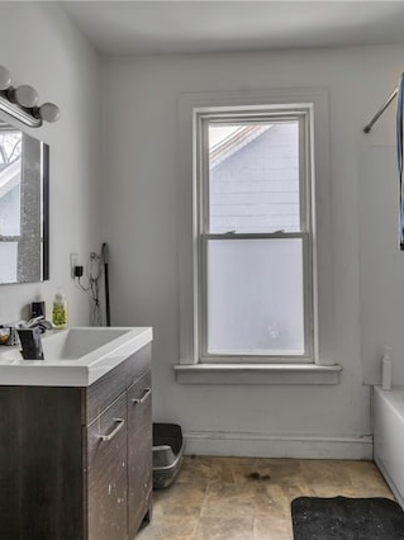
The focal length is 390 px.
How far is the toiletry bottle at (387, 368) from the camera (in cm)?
221.5
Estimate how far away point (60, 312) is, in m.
1.76
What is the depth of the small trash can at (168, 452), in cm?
196.8
